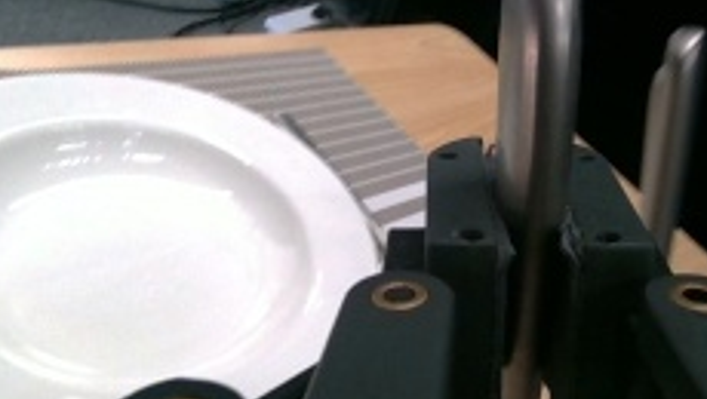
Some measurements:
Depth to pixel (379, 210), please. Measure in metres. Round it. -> 0.41
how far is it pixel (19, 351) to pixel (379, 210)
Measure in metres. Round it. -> 0.20
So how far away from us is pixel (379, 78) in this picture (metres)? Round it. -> 0.53
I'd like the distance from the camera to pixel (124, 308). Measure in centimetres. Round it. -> 30
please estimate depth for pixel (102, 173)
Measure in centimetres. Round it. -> 35
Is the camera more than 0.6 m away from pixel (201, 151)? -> No
